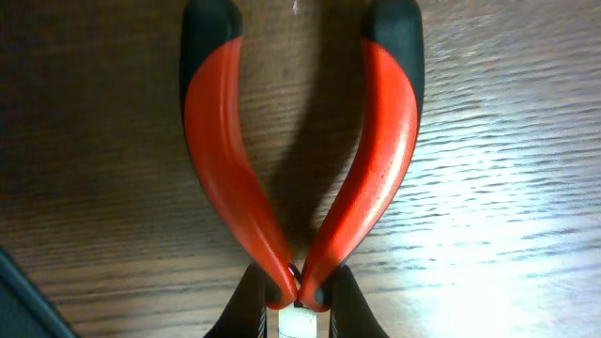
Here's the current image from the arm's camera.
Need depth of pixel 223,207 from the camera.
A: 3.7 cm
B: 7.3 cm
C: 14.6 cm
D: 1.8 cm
B
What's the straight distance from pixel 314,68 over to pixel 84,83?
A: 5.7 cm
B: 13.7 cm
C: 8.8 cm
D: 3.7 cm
A
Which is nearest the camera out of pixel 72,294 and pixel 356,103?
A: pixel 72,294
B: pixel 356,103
B
